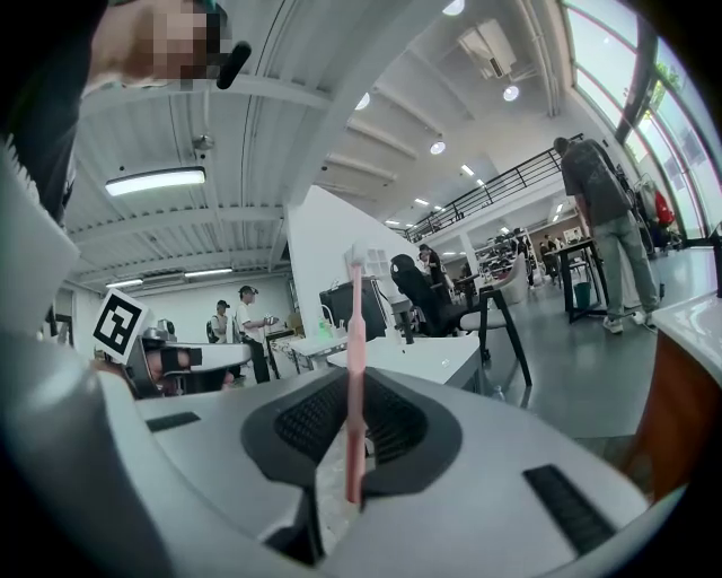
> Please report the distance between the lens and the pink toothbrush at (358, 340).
4.3 inches
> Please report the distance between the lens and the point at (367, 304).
77.8 inches
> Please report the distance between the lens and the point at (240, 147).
51.2 inches
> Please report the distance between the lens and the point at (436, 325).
53.9 inches
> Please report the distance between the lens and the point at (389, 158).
220.0 inches
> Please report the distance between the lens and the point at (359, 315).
4.5 inches
